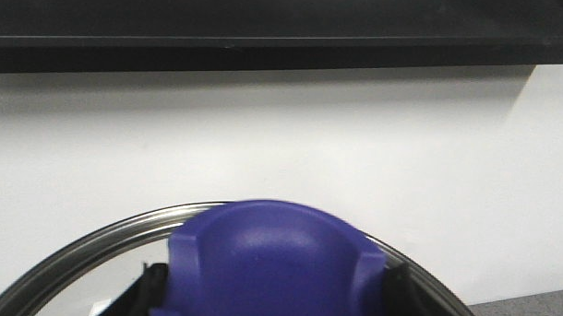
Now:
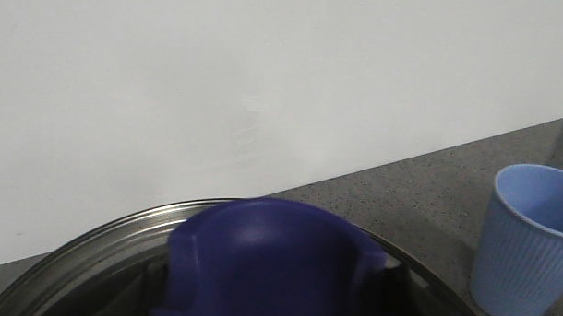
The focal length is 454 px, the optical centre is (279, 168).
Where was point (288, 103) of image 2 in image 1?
[441, 238]
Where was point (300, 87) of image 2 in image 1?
[452, 226]
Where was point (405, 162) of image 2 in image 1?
[543, 296]
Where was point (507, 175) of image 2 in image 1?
out of view
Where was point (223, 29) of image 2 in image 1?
[398, 182]
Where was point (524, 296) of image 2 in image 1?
out of view
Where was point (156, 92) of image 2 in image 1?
hidden
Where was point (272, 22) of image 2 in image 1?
[435, 178]
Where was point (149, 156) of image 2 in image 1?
hidden
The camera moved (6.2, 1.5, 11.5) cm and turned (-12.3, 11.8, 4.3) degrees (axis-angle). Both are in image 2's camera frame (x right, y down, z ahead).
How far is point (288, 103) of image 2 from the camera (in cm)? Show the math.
Same point in image 1: (441, 238)
Lens distortion: small
Corrected for the turn = (441, 238) rotated by (12.3, -11.8, -4.3) degrees = (341, 130)
Shift in x = 341 - 288 = 53 px
Pixels from centre = 341 - 279 = 62 px
Depth = (focal length × move right - pixels from centre × move ahead) / shift = (454 × 6.2 - 62 × 11.5) / 53 = (2814.8 - 713) / 53 = 2101.8 / 53 = 39.7 cm
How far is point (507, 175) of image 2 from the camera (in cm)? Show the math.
Same point in image 1: out of view, so can't triangulate
Estimated depth ≈ 33.6 cm
